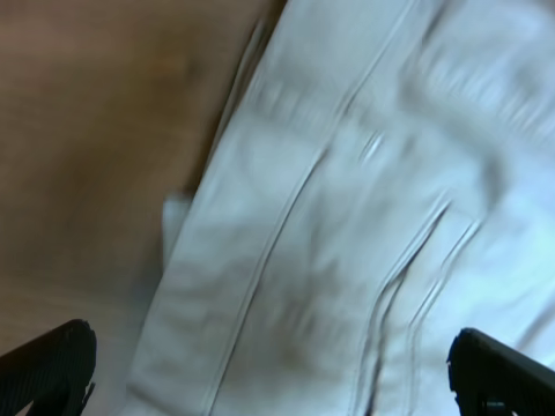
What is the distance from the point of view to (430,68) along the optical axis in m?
0.179

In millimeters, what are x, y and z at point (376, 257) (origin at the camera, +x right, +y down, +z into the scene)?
(51, 25, 195)

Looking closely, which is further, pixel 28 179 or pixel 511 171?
pixel 511 171

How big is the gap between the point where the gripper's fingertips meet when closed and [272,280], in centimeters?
9.5

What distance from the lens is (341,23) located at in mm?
170

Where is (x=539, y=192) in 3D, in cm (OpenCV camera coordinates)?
(13.9, -0.8, 19.8)

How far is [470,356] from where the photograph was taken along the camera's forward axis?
3.40 inches

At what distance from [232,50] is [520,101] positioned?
144mm

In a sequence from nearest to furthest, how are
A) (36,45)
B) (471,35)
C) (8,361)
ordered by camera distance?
(8,361)
(36,45)
(471,35)

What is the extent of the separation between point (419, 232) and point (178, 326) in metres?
0.132

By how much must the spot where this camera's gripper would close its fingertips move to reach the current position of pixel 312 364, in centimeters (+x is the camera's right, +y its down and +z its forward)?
(2.1, 5.1, 10.8)

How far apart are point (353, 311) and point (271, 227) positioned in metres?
0.064

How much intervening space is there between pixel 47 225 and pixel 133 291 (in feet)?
0.163

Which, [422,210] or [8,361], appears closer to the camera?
[8,361]

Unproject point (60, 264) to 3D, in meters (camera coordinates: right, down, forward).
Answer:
(-0.103, 0.027, 0.177)

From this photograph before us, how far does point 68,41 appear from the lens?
0.521ft

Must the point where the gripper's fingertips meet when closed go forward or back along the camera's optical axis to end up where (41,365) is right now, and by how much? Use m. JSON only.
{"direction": "back", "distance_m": 0.022}

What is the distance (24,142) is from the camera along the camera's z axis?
164 millimetres

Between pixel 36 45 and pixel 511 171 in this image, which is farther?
pixel 511 171

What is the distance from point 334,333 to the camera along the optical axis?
0.200 m

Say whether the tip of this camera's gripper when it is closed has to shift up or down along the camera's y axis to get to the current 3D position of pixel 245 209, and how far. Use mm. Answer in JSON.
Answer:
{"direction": "up", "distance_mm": 33}

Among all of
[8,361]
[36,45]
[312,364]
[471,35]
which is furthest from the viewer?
[312,364]

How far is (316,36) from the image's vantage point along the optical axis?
170 millimetres

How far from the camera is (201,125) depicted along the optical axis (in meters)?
0.172

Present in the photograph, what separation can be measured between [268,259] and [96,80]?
114 mm

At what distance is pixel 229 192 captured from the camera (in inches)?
7.07

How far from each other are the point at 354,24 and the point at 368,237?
102 mm
